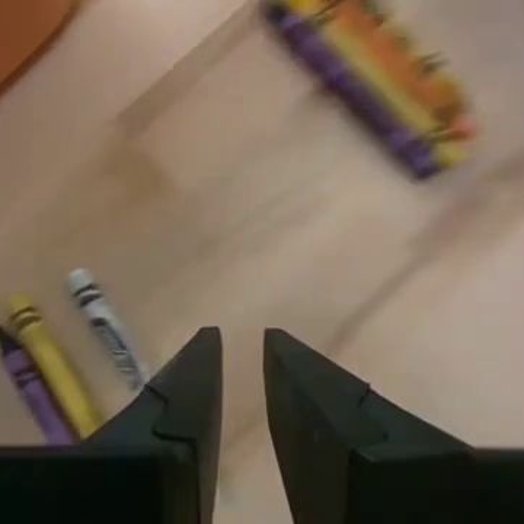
> Q: in the tool frame, how should the end effector translate to align with the purple crayon near 16,358? I need it in centimetres.
left 7.7, down 3.4
> How deep is the yellow crayon near 69,390 relative to the fingertips, in the gripper's pointing direction? I need it in centimetres. Just the number.
4.5
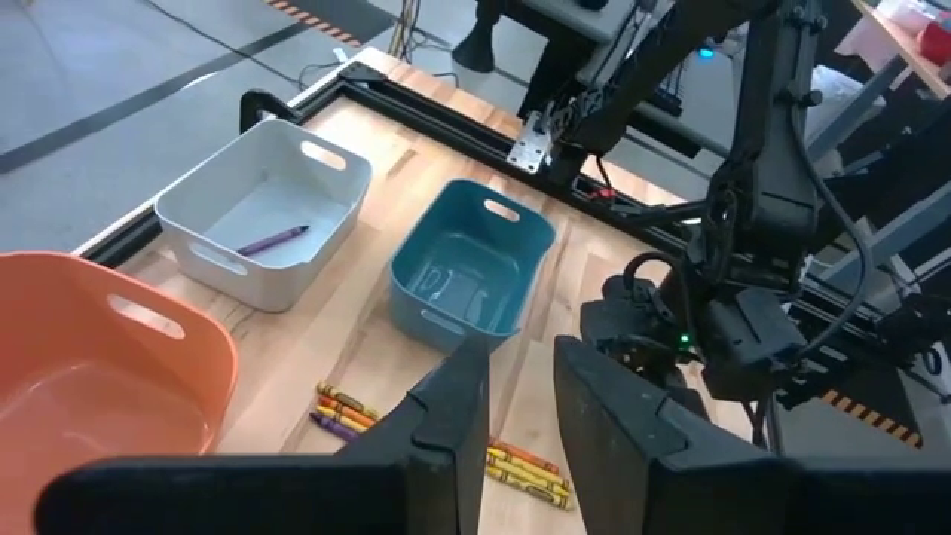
> Q: in the tool frame, how should the end effector translate to align with the yellow crayon near 559,500? I need it in centimetres.
right 6.3, down 29.6
> How deep is the yellow crayon near 559,500 relative to the fingertips, in the gripper's pointing direction? I need it in centimetres. Just the number.
25.1
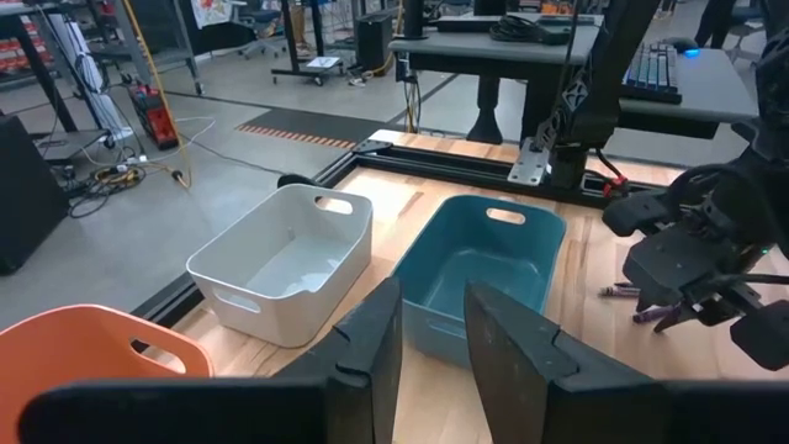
> How deep is the teal bin near 472,247 relative to the fingertips, in the gripper's pointing direction? I need it in centimetres. Just the number.
38.7
